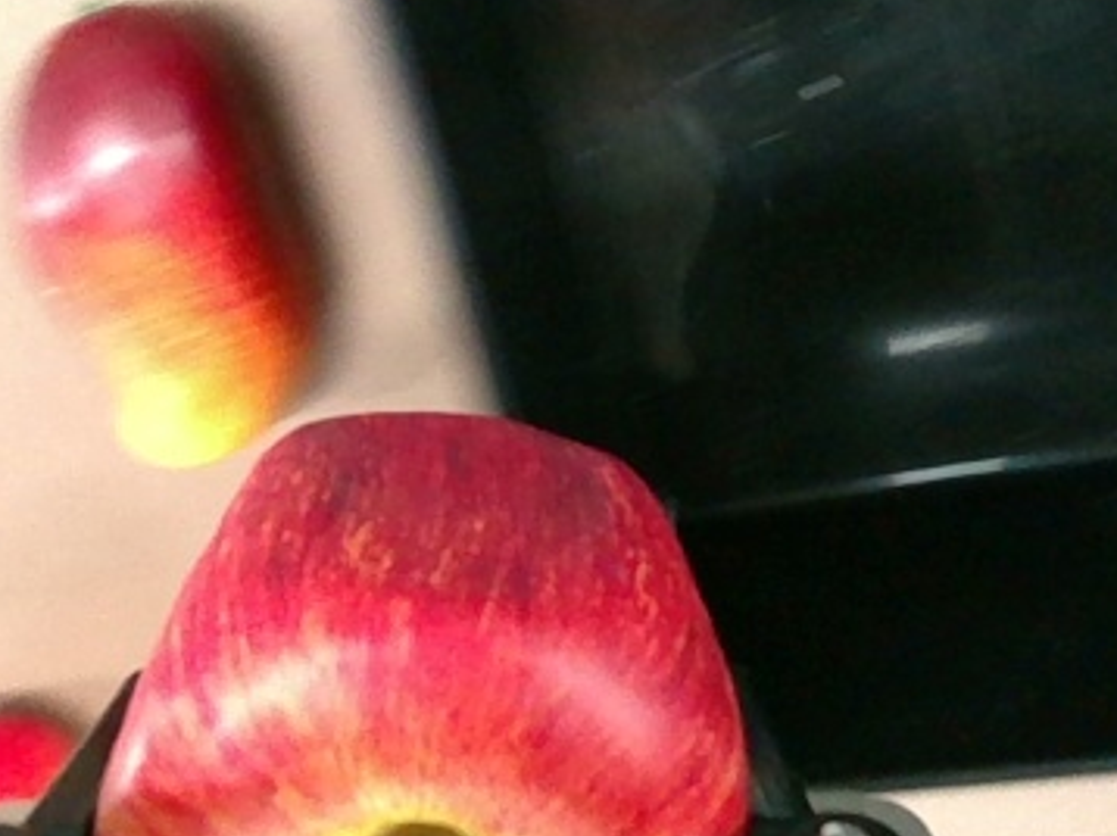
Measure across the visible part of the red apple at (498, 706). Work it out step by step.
True span ~ 5.8 cm
Opposite edges: (132, 706), (737, 706)
Span in pixels = 737 - 132 = 605 px
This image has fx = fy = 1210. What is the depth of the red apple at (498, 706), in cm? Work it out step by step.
Distance from the camera = focal length * true span / span in pixels = 1210 * 5.8 / 605 = 11.6 cm
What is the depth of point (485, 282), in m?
0.234
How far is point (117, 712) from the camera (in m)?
0.143
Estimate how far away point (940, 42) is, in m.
0.288
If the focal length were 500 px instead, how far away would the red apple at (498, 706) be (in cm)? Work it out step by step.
Distance from the camera = focal length * true span / span in pixels = 500 * 5.8 / 605 = 4.8 cm
